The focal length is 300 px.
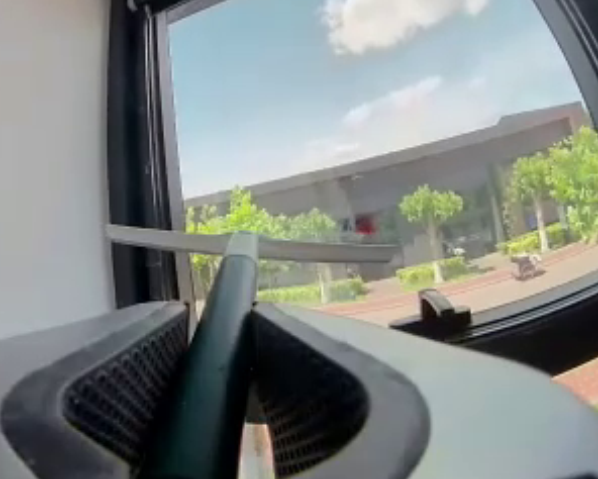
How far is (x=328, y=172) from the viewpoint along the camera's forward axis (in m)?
0.529

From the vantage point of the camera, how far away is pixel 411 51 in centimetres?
49.1

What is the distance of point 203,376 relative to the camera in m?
0.096

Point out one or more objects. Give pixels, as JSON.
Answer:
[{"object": "squeegee", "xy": [196, 449]}]

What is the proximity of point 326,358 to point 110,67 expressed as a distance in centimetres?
62.6

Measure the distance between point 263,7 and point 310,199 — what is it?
42.7cm

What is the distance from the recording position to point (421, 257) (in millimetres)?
513

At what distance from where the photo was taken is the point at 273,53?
0.531m

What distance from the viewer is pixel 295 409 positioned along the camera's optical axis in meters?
0.091

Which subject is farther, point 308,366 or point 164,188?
point 164,188

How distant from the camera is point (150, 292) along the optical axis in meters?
0.481

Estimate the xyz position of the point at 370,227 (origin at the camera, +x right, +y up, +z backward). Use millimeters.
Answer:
(119, 18, -522)

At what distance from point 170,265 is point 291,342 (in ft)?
1.497

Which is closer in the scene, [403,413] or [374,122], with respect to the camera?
[403,413]

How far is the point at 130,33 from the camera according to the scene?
0.463 meters

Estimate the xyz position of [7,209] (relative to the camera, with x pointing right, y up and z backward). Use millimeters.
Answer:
(-345, 15, -264)

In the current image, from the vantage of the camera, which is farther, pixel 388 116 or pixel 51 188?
pixel 388 116

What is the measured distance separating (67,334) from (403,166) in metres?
0.521
